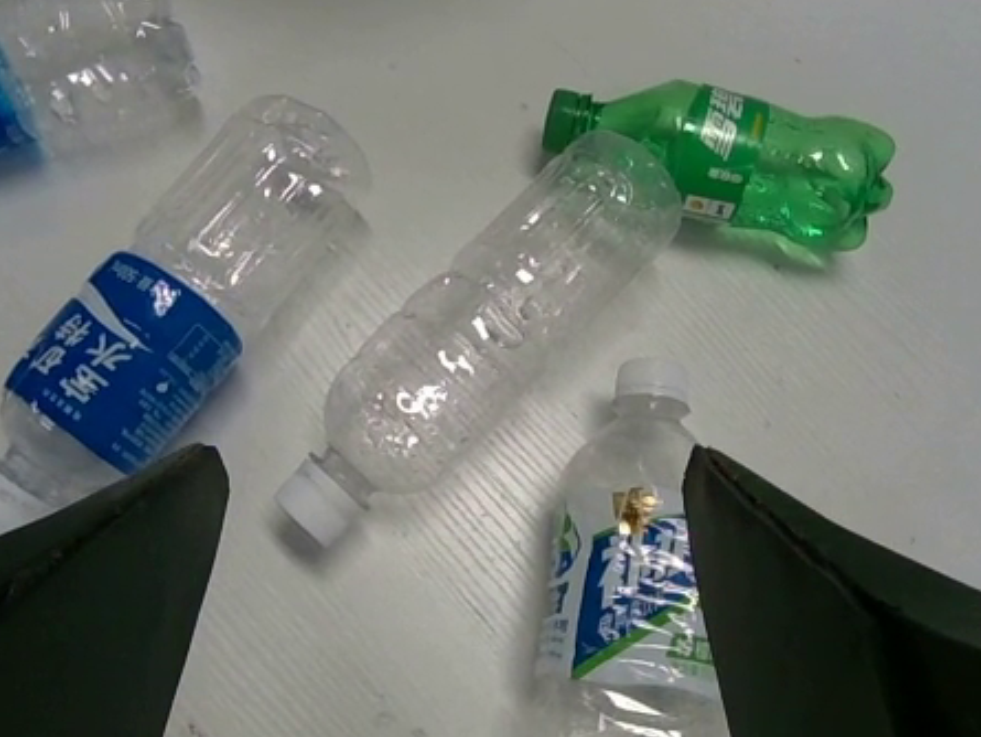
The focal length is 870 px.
[request] For the white cap @ (309, 497) to stay on its side of the gripper but get farther away, must it move left or right in the camera's view?
[reply] left
[request] If the blue-labelled bottle @ (159, 325) were pulled directly toward the white cap @ (309, 497), would it move to the left or right in the image?
[reply] right
[request] If I rotate the picture 90 degrees clockwise, is the gripper above or below the green bottle @ (757, 166)?
[reply] above
[request] From the camera's view, can you rule out the blue-labelled bottle @ (159, 325) being to the right of the green bottle @ (757, 166)?
[reply] yes
[request] If y coordinates were measured upward from the bottom edge of the photo, which of the white cap @ (309, 497) or the green bottle @ (757, 166) would have the smaller y?
[reply] the white cap
